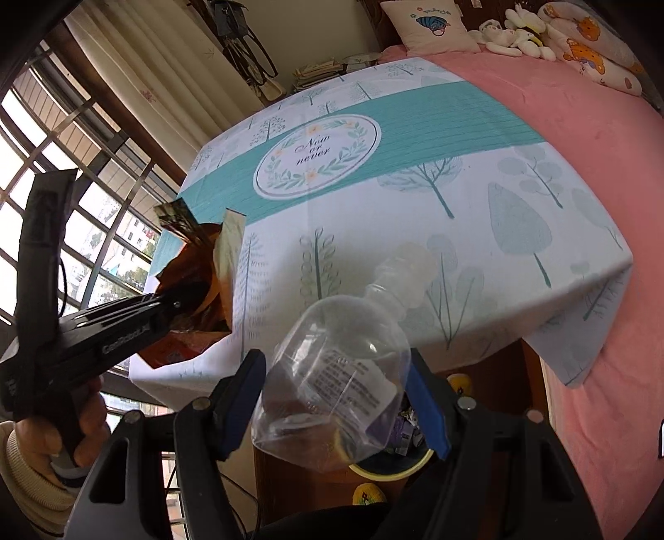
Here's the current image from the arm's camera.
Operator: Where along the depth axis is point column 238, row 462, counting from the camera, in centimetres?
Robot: 66.0 centimetres
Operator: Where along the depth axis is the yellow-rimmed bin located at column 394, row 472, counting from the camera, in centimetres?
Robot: 46.6 centimetres
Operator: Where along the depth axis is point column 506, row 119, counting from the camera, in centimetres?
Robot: 22.9 centimetres
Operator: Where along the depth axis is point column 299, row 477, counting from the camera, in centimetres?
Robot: 72.5 centimetres
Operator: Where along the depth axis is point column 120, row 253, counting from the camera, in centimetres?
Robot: 53.9 centimetres
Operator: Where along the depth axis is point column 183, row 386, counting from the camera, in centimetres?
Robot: 25.7 centimetres
